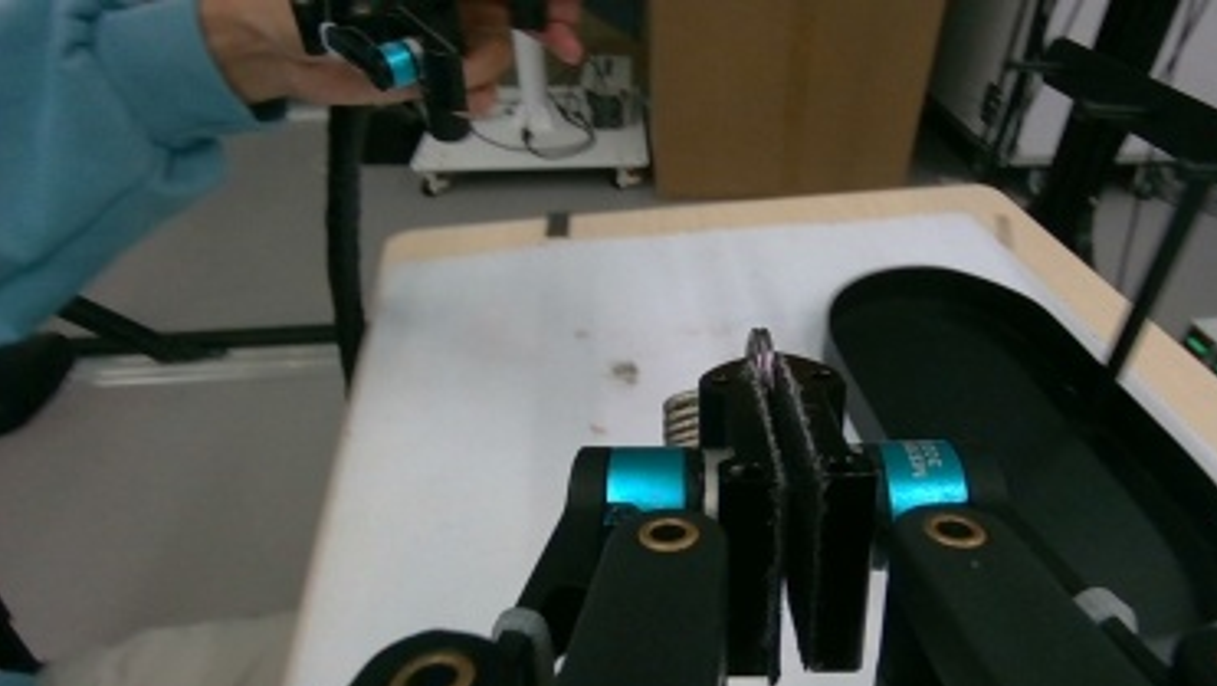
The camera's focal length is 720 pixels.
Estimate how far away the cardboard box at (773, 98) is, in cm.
191.9
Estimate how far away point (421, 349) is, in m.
0.489
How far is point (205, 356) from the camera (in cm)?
172.2
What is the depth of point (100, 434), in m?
1.520
